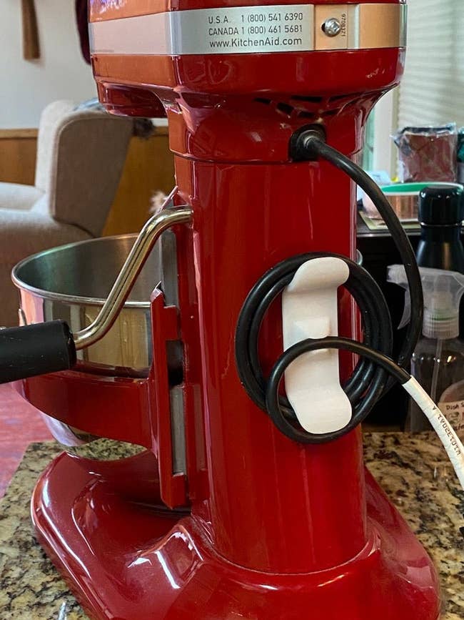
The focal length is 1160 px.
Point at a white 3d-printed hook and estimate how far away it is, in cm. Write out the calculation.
Location: (322, 363)
Opposite edges: (312, 259), (318, 432)
Size in the image = sqrt((318 - 312)^2 + (432 - 259)^2) = 173 px
Physical size ≈ 9.7 cm
Depth = focal length * physical size / size in the image = 1160 * 9.7 / 173 = 65.0 cm
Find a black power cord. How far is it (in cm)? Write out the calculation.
Location: (364, 298)
Opposite edges: (308, 442), (357, 167)
Size in the image = sqrt((357 - 308)^2 + (442 - 167)^2) = 279 px
Physical size ≈ 15.6 cm
Depth = focal length * physical size / size in the image = 1160 * 15.6 / 279 = 64.9 cm
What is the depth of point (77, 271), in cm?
95.9
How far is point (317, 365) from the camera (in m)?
0.654
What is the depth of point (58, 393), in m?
0.790
